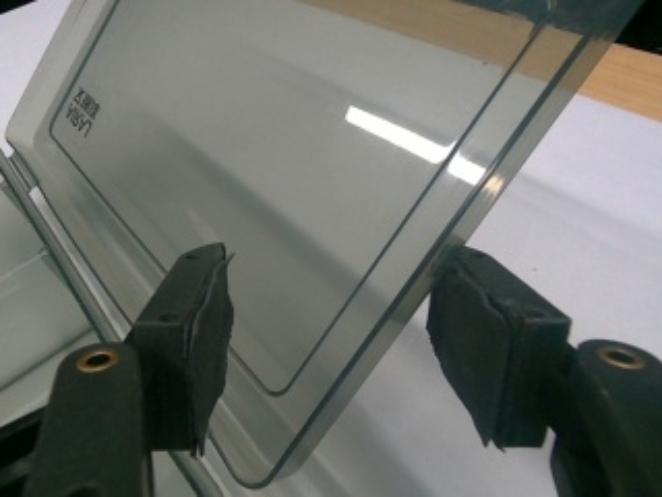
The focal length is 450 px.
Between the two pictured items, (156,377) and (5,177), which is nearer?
(156,377)

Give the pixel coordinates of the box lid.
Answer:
(309,177)

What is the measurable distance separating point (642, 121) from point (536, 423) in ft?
0.672

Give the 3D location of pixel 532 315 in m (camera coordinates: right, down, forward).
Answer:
(0.030, 0.010, 0.071)

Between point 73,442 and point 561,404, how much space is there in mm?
67

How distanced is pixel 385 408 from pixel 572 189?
0.125 meters

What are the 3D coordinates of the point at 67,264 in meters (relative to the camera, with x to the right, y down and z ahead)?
(-0.083, 0.005, 0.133)

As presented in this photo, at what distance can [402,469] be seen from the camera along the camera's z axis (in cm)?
13.0

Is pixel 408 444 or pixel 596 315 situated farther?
pixel 596 315

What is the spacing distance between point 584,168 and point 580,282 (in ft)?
0.208

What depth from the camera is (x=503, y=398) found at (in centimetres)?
7.5

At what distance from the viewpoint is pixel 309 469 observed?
0.428ft

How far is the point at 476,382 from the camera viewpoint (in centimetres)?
8.3

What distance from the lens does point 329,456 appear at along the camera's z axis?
132 millimetres

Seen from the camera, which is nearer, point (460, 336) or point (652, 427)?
point (652, 427)

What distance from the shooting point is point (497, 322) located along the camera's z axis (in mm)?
75

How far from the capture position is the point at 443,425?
137 millimetres

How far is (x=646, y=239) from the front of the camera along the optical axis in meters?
0.178
